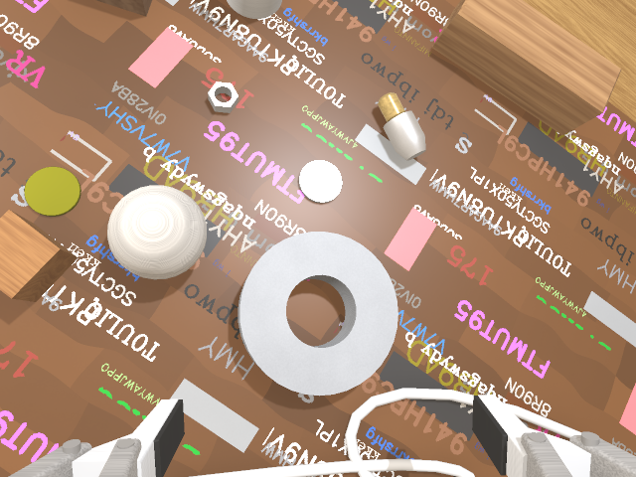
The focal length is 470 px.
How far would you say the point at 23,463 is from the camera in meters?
0.189

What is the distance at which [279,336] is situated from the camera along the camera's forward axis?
200mm

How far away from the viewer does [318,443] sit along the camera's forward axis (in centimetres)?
21.4

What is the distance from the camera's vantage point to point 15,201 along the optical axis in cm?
20.6

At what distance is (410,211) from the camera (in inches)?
9.66

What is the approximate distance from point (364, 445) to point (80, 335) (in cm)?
13.7

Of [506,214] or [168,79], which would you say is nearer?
[168,79]

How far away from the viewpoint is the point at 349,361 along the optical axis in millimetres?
205

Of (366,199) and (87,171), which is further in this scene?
(366,199)

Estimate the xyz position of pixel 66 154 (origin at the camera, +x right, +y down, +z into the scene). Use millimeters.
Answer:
(-116, -39, 214)

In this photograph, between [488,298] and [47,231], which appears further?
[488,298]

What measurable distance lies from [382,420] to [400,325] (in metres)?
0.046

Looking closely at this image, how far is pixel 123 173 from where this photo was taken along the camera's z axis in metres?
0.218

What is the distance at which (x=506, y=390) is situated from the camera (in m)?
0.238

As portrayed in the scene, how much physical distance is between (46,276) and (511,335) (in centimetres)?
22.2

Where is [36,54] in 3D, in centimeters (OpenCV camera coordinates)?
(-13.3, -8.7, 22.0)

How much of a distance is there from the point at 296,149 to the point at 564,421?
0.649ft
